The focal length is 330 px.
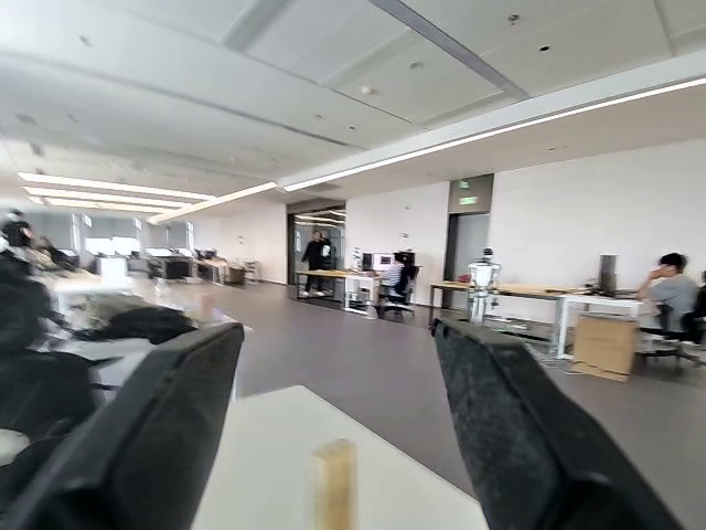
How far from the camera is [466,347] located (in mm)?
78

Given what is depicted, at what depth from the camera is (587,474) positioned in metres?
0.050

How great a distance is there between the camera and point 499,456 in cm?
6.5

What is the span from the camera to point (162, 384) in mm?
65

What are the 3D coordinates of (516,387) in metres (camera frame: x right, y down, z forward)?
(0.032, 0.017, 0.063)

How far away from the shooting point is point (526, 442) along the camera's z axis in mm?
58

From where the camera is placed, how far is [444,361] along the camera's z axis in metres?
0.091

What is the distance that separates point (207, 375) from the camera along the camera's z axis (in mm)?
78

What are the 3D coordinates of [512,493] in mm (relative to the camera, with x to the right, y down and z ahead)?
(31, 37, 62)

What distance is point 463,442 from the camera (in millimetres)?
79

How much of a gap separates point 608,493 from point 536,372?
0.074ft

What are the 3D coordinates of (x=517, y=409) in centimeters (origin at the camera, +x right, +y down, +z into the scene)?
(3.1, 2.1, 6.1)

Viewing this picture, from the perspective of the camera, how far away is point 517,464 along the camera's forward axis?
60 mm

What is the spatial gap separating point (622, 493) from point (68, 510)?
8.4cm
